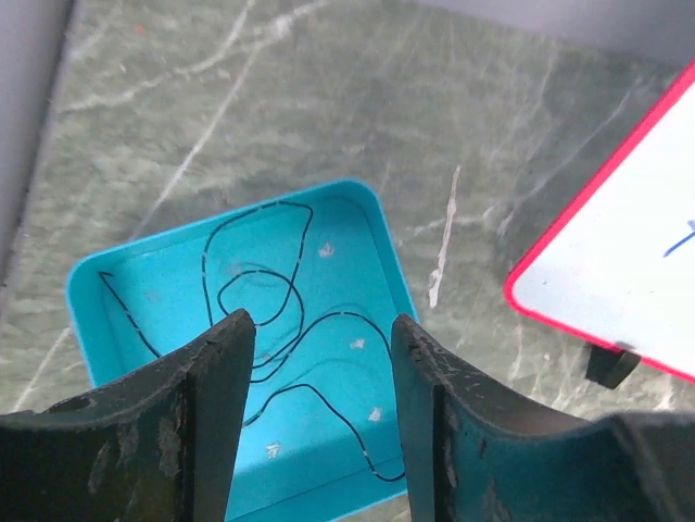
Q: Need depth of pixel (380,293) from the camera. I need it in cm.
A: Depth: 32.7 cm.
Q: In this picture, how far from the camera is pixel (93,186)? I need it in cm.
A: Somewhere near 31.0 cm.
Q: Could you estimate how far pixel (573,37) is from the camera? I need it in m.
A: The camera is 0.362 m from pixel (573,37).
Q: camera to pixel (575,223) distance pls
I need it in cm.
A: Somewhere near 26.2 cm.
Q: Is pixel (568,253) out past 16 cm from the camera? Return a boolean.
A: true
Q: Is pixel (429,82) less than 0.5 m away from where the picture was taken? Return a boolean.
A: true
